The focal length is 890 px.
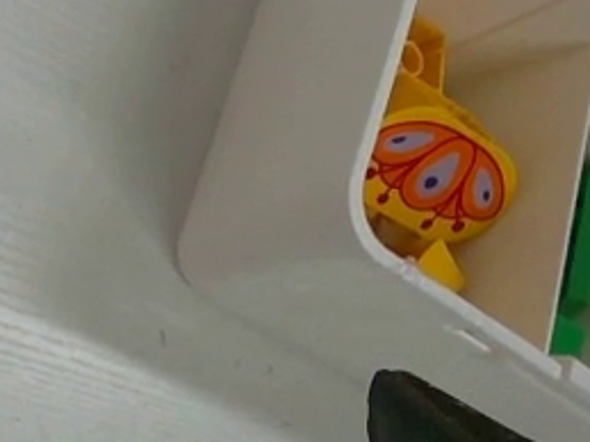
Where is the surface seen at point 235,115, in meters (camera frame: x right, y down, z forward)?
(-0.019, -0.033, 0.288)

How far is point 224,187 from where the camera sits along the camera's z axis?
26.8 cm

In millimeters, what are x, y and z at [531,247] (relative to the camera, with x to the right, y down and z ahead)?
(76, 9, 306)

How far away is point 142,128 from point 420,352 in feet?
0.36

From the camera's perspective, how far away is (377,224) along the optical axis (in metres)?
0.32

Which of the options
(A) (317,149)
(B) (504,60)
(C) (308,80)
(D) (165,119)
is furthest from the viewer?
(B) (504,60)

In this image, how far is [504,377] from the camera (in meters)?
0.26

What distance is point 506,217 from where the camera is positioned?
0.32m

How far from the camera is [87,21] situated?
274 mm

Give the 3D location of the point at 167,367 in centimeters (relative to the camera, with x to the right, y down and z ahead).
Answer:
(-4.0, 4.6, 27.2)

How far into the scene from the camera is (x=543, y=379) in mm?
250

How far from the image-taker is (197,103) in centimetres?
29.7

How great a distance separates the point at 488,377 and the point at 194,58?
0.14 meters

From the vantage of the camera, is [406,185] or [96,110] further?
[406,185]

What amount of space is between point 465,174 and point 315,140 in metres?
0.09

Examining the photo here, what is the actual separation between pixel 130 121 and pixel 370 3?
8.3 centimetres

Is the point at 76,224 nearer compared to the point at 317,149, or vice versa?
the point at 317,149

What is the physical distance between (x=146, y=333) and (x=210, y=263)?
0.03m

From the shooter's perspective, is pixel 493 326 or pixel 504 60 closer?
pixel 493 326

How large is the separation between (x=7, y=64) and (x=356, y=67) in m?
0.10

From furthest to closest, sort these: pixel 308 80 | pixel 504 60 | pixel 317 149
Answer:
pixel 504 60
pixel 308 80
pixel 317 149

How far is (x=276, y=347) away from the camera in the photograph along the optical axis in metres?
0.30

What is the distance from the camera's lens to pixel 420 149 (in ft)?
0.97
